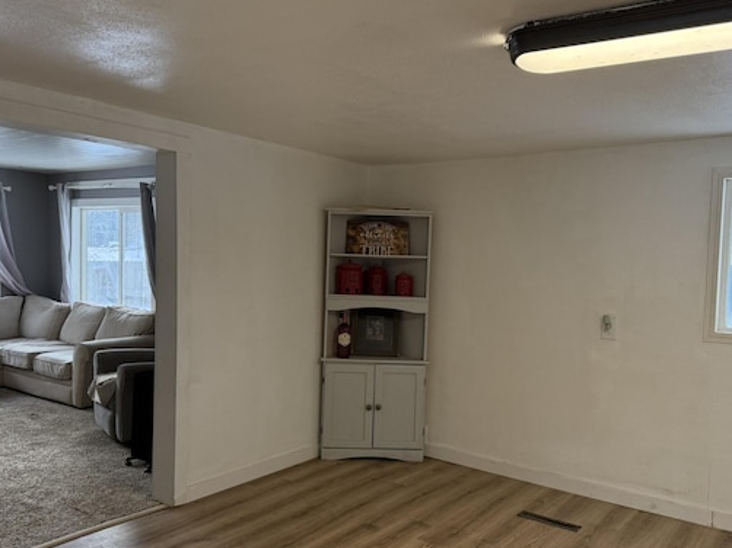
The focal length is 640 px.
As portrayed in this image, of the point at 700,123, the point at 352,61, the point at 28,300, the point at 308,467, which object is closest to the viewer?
the point at 352,61

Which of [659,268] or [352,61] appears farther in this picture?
[659,268]

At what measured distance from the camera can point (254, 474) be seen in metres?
4.17

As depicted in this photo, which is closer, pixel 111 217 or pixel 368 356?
pixel 368 356

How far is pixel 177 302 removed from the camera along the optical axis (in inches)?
143

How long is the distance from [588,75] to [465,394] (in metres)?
2.70

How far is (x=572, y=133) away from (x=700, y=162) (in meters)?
0.79

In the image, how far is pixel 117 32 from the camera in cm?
212

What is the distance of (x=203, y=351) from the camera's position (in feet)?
12.5

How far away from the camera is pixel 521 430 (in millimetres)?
4353

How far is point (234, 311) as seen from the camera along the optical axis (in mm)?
4000

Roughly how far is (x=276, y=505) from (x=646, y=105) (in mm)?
2906

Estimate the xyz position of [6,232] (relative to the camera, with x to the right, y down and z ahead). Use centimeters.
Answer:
(-411, -47, 727)

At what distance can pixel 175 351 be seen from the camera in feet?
12.0

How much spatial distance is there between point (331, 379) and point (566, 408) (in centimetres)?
164

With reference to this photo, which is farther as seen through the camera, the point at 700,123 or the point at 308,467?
the point at 308,467

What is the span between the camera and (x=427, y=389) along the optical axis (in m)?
4.79

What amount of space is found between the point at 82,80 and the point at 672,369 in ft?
11.5

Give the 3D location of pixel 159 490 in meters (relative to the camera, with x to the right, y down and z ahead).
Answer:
(-1.22, 1.28, 3.72)

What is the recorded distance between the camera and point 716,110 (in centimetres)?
298

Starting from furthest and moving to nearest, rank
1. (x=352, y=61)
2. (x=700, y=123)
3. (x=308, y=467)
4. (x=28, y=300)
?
(x=28, y=300)
(x=308, y=467)
(x=700, y=123)
(x=352, y=61)

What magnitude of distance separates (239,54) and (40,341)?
5611 mm

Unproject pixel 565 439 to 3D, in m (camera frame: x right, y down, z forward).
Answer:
(1.30, 1.09, 4.17)
